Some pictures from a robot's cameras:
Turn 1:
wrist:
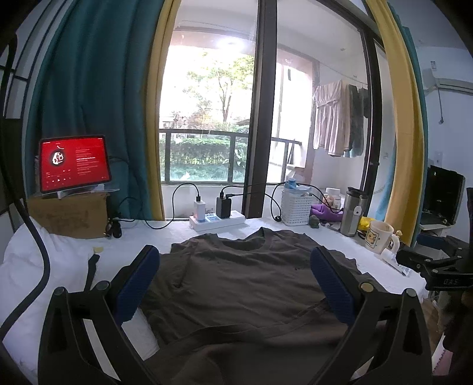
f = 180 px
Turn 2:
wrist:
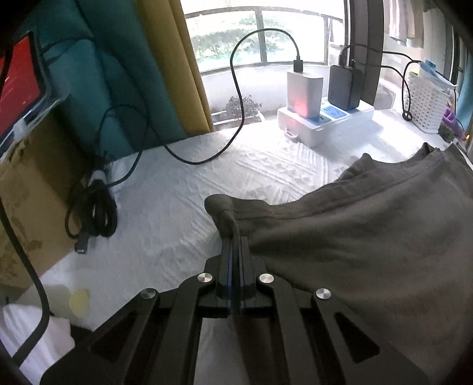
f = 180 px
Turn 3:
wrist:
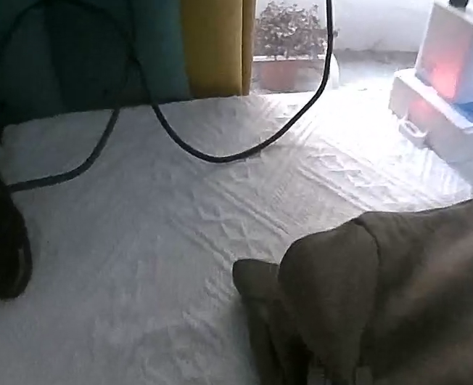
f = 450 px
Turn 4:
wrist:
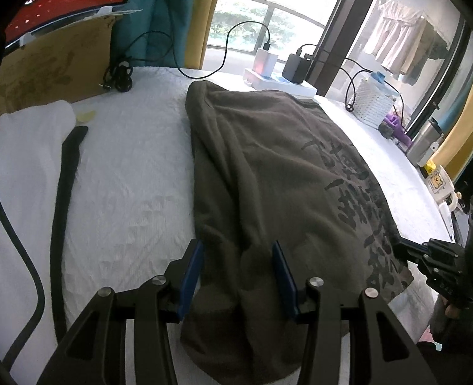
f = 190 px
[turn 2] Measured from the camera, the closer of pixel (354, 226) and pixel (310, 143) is pixel (354, 226).
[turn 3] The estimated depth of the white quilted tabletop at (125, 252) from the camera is 201 millimetres.
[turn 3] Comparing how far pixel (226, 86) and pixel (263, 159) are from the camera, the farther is pixel (226, 86).
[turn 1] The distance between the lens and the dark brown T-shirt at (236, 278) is 358 millimetres.
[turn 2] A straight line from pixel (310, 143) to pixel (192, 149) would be 148 millimetres long.
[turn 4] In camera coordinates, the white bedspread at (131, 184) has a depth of 145 millimetres.
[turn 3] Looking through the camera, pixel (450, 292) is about 153 millimetres away.
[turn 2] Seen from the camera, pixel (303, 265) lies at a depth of 110 millimetres.
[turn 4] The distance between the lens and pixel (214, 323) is 93 millimetres.
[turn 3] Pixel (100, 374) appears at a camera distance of 159 millimetres.
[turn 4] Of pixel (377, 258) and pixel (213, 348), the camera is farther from pixel (377, 258).
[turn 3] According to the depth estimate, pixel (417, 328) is 147 millimetres from the camera.
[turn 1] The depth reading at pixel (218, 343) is 195 millimetres.
